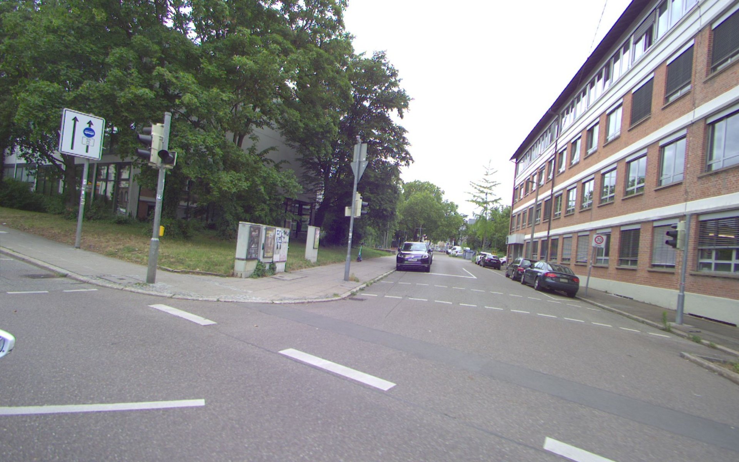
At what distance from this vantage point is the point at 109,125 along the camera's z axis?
1326cm

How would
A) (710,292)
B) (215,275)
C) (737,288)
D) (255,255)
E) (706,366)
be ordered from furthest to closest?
(710,292) → (737,288) → (255,255) → (215,275) → (706,366)

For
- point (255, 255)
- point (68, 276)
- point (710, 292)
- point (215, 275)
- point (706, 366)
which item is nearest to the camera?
point (706, 366)

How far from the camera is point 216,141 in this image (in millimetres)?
13513

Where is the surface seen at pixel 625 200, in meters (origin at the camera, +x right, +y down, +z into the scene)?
(13.87, -2.13, 20.73)

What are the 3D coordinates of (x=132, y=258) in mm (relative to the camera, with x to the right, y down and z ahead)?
(-6757, 465, 10746)

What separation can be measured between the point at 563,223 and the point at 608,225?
8.67 meters

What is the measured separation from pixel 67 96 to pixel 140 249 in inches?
211

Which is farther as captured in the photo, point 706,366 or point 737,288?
point 737,288

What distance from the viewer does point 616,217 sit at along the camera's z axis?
70.7ft

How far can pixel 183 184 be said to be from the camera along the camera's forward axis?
16.5m

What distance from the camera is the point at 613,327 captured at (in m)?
9.94

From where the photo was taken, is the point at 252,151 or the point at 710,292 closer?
the point at 710,292

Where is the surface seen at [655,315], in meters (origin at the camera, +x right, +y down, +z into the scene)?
(9.94, 2.50, 13.28)

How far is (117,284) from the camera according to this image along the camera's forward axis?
7.54m

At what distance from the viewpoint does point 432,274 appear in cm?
2087

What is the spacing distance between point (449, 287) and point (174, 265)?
9576 mm

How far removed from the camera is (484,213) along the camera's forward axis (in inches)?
2054

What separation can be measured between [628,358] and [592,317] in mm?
5411

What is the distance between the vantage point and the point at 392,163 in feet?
104

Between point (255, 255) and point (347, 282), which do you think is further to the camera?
point (347, 282)

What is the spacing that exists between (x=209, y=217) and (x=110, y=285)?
21.6m

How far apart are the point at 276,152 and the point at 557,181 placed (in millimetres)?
24511
